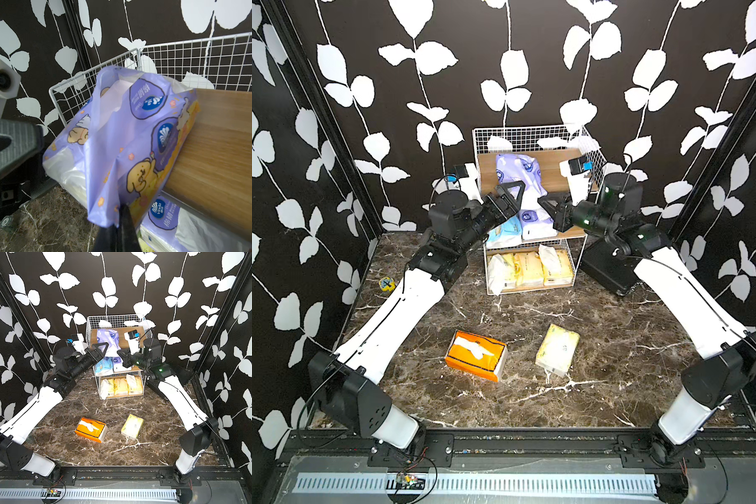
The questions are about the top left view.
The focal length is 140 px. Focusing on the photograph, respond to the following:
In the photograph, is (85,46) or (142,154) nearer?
(142,154)

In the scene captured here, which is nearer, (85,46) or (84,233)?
(84,233)

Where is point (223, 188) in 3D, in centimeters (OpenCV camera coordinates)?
(7.2, 4.4, 11.1)

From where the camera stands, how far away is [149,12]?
14.27 inches

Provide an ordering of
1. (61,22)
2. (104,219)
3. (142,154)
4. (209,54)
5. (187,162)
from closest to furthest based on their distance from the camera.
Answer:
(104,219) < (142,154) < (187,162) < (209,54) < (61,22)

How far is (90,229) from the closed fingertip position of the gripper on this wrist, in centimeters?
50.1

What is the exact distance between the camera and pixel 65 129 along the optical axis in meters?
0.131

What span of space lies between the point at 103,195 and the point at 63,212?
61.1 centimetres

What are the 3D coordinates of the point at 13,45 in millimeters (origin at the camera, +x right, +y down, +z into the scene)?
(-401, -270, 478)

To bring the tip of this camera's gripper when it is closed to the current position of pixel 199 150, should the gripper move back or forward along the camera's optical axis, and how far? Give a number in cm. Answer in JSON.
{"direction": "forward", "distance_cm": 5.0}

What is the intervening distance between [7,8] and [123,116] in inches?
24.97

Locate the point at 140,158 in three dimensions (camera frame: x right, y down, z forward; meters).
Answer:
(0.009, 0.020, 0.091)

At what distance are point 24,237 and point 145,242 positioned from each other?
546mm

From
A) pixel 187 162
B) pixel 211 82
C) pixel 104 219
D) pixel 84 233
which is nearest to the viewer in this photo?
pixel 104 219

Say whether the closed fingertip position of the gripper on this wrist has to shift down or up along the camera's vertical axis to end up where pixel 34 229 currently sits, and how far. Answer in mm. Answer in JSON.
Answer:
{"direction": "down", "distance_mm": 324}

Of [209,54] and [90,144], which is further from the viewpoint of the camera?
[209,54]

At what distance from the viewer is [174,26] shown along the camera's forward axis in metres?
0.340

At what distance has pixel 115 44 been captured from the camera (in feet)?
1.610

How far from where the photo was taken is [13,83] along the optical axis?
147 millimetres

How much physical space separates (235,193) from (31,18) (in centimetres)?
70.6

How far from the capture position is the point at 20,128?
7.9cm

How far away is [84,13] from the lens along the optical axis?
20.82 inches

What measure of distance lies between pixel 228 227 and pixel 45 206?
697mm

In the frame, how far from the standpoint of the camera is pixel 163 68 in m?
0.410

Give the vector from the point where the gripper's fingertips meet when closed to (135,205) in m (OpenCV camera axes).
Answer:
(0.013, -0.007, -0.007)

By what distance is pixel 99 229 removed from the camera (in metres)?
0.068

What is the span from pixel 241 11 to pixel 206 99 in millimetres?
168
